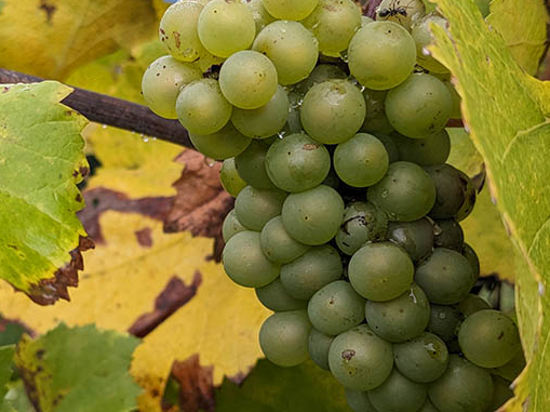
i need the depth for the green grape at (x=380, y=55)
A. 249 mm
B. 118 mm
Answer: A
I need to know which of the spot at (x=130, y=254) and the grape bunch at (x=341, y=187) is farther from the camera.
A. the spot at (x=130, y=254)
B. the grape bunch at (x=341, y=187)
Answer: A
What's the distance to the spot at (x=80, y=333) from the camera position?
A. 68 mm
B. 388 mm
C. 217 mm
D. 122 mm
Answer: B
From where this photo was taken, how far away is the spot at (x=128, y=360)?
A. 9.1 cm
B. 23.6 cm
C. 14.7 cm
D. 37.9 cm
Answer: D
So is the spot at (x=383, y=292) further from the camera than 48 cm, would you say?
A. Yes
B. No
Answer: B
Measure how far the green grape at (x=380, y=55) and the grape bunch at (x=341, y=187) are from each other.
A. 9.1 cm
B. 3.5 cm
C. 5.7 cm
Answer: B
